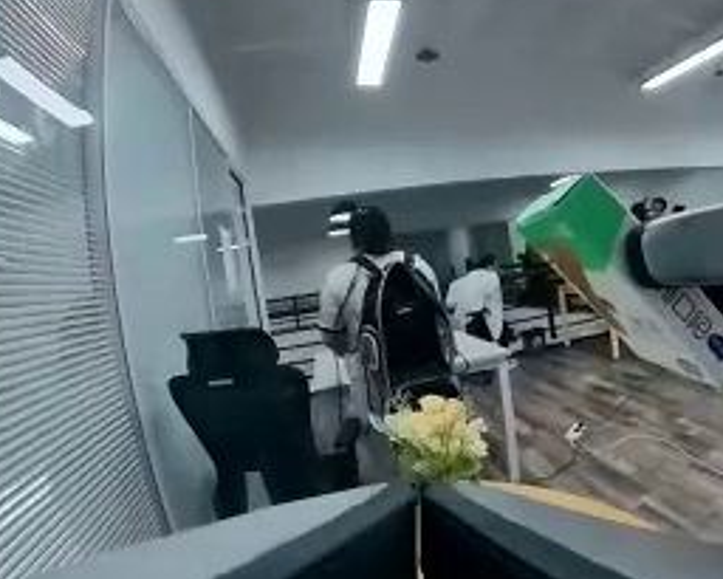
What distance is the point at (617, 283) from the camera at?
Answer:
It's roughly 144mm from the lens.
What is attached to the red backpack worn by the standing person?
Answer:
The backpack is black, not red.
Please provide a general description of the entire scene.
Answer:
The photograph shows an indoor, office-like room with bright linear ceiling lights, window blinds on the left and a wood-patterned floor. A person carrying a bag on the back stands beside a white table, with another person in a light top farther away. A dark chair stands on the left, yellowish blooms appear near the bottom centre, and a tilted box with a green end is visible on the right.
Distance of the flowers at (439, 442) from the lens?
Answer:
Somewhere near 516mm.
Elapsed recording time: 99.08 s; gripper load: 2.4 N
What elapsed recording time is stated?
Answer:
99.08 s
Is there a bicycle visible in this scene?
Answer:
No, there is not.
